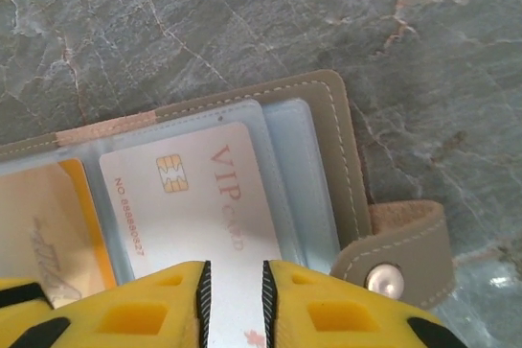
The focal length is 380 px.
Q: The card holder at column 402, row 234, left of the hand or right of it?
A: Right, no doubt.
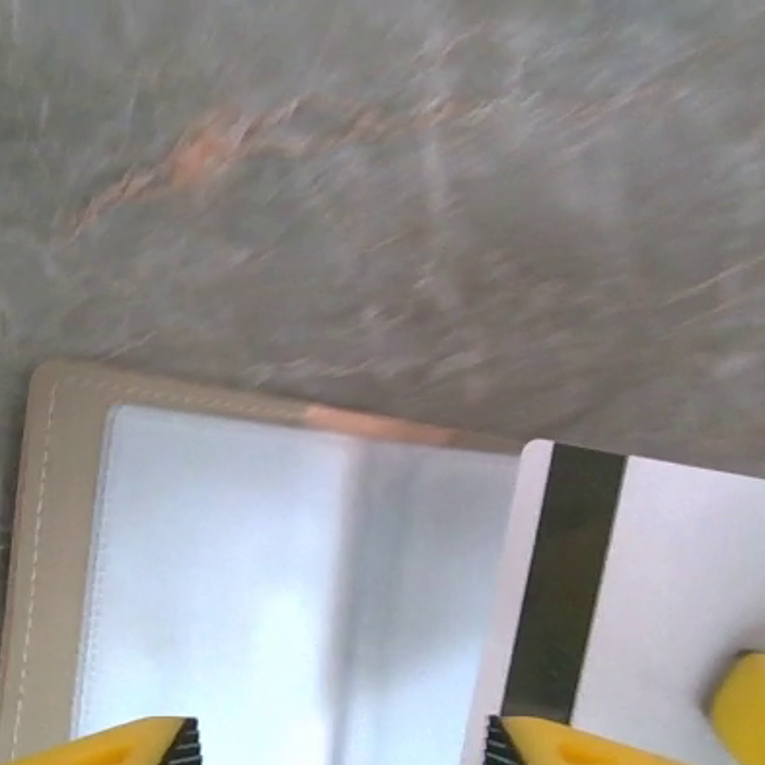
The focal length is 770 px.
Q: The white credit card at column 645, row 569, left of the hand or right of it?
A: Right, no doubt.
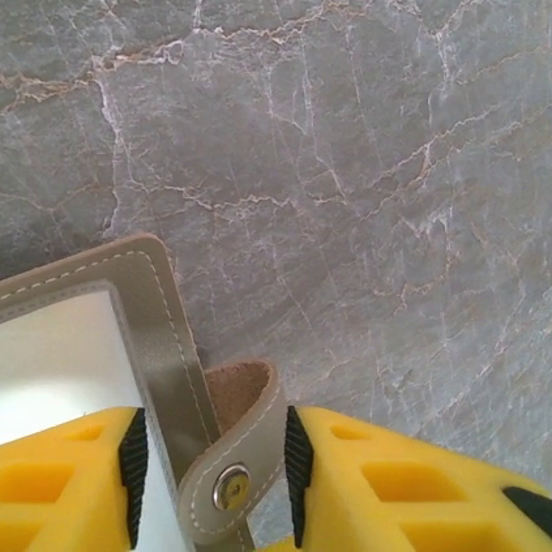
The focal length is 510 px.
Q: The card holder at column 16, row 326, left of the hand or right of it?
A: Left, no doubt.
